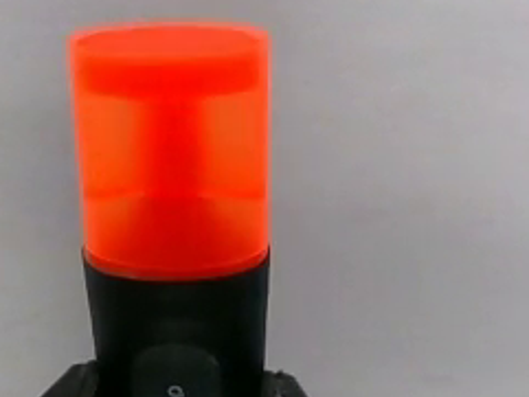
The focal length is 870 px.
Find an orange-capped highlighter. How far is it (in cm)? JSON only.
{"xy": [167, 93], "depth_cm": 11.1}
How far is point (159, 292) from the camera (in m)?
0.127
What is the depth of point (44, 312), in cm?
22.0
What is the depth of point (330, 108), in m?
0.195
